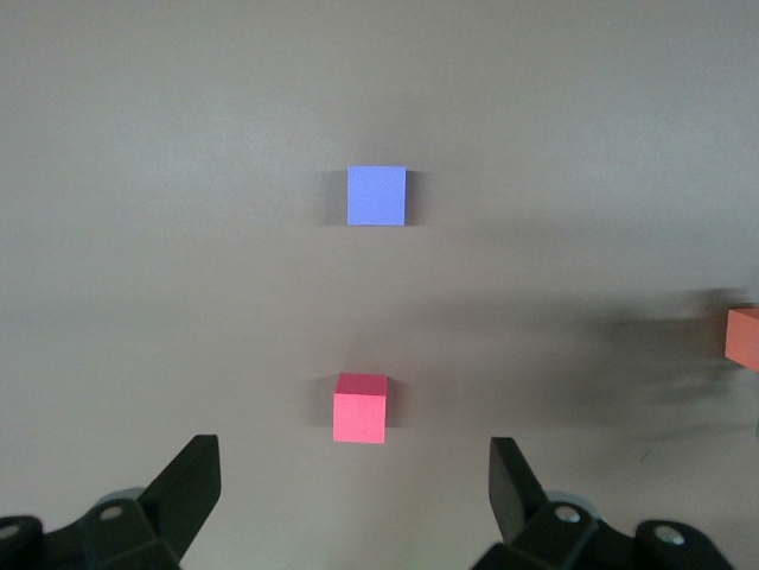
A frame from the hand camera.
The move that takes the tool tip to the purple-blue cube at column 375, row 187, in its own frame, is 0.1 centimetres to the right, 14.1 centimetres up and 32.9 centimetres forward.
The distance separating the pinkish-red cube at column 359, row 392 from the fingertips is 38.2 centimetres.
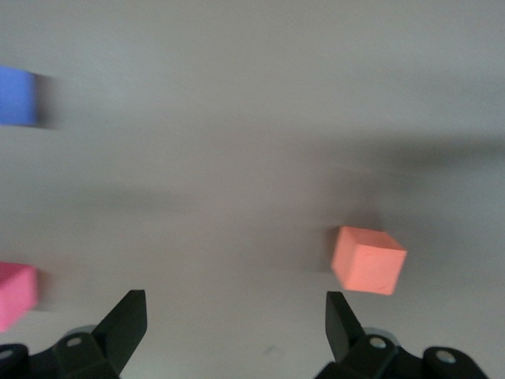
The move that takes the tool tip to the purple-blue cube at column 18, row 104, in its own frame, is 25.4 centimetres to the left, 14.5 centimetres up and 18.8 centimetres forward.
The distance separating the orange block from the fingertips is 24.9 centimetres.
